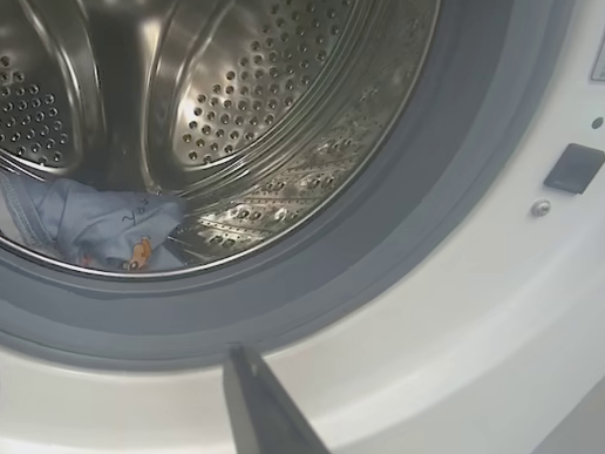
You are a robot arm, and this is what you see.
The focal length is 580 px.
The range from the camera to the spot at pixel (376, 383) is 0.36 m.
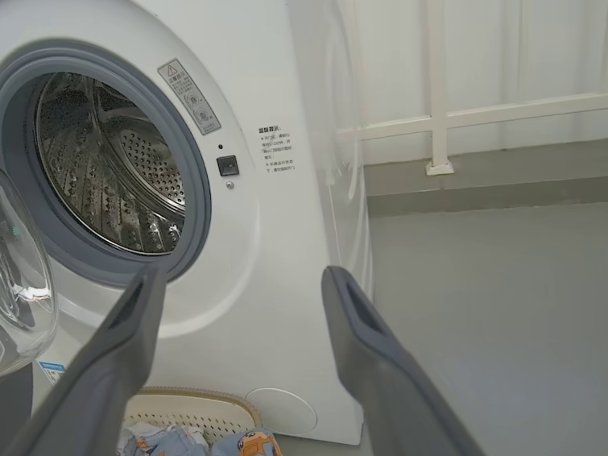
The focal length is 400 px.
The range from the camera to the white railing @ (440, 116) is 1.12 m.
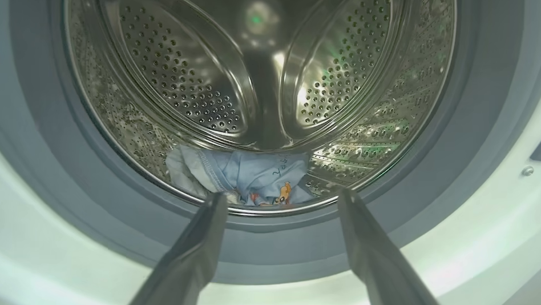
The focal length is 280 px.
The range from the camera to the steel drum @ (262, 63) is 0.47 m.
